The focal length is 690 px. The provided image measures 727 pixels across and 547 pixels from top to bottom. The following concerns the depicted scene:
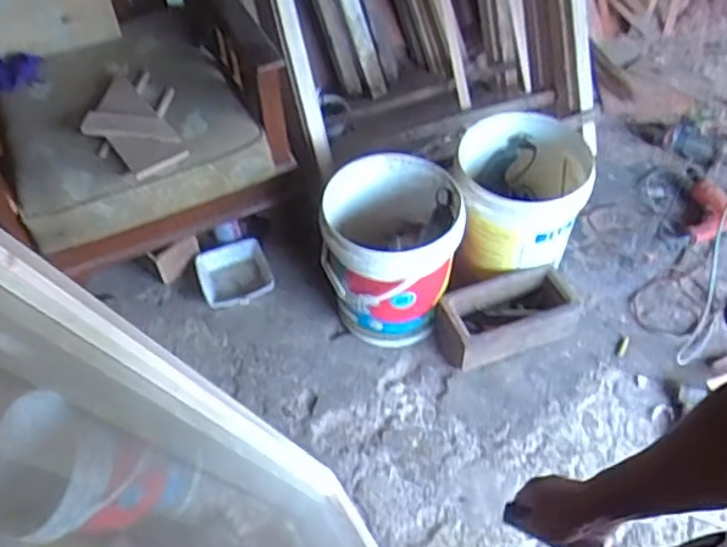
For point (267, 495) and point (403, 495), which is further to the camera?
point (403, 495)

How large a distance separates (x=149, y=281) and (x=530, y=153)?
1.015 m

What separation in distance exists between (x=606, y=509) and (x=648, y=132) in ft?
5.848

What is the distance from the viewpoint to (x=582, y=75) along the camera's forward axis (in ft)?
7.166

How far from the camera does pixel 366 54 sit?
223.5cm

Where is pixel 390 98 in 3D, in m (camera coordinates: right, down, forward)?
(0.085, -0.544, 2.136)

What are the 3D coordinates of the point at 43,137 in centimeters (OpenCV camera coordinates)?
(-71.6, -30.4, 153.6)

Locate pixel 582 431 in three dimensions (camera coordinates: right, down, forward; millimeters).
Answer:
(487, 351, 1527)

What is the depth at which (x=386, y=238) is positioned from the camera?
1670 millimetres

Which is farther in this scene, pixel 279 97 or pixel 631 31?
pixel 631 31

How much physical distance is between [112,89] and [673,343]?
1.465 metres

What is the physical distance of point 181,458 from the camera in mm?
1018

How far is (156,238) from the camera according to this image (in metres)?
1.650

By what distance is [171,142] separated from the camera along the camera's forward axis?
1.481 metres

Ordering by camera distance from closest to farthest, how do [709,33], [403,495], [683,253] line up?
1. [403,495]
2. [683,253]
3. [709,33]

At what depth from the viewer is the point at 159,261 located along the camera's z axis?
1732 millimetres

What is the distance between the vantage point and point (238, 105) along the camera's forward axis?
1.575 metres

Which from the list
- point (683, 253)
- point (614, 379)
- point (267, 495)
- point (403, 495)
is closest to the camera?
point (267, 495)

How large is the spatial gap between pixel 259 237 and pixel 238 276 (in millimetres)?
123

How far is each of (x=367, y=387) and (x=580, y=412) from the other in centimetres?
48.7

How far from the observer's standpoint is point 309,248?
1.878m

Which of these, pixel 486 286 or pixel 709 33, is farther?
pixel 709 33

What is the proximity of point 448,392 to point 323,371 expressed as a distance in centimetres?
29.8
